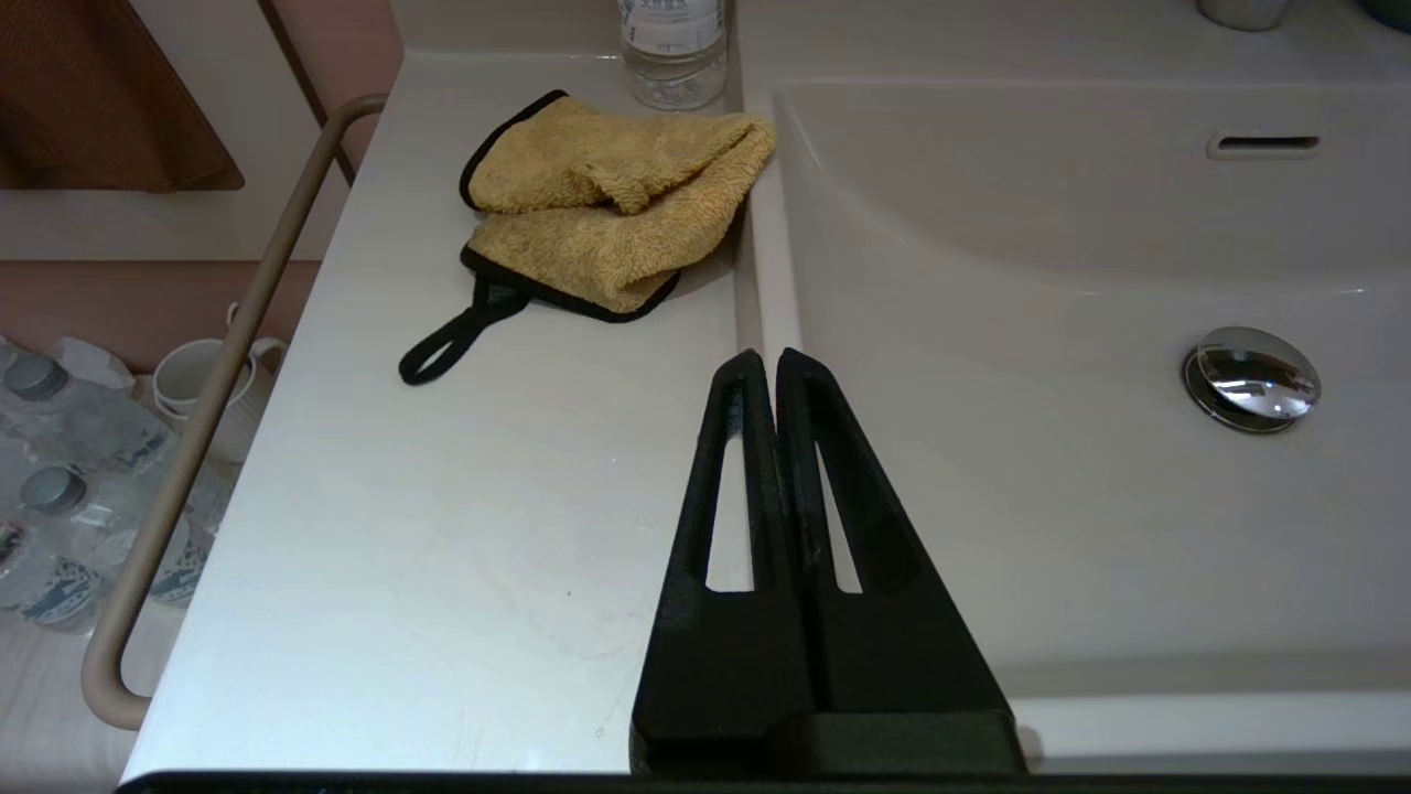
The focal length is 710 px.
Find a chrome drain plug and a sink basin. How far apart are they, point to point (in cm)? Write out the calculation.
Chrome drain plug: pixel (1252, 376), depth ≈ 40.0 cm
Sink basin: pixel (1047, 495), depth ≈ 36.0 cm
Offset across the image ≈ 15.0 cm
Depth offset = 40.0 - 36.0 = 4.0 cm
Total distance = sqrt(offset across the image^2 + depth offset^2) = sqrt(15.0^2 + 4.0^2) = 15.5 cm
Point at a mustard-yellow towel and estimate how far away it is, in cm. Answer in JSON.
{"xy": [600, 208], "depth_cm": 33.9}
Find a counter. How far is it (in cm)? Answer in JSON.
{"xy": [441, 530], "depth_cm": 28.5}
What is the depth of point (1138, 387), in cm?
41.1
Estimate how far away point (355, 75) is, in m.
0.549
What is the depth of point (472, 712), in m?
0.244
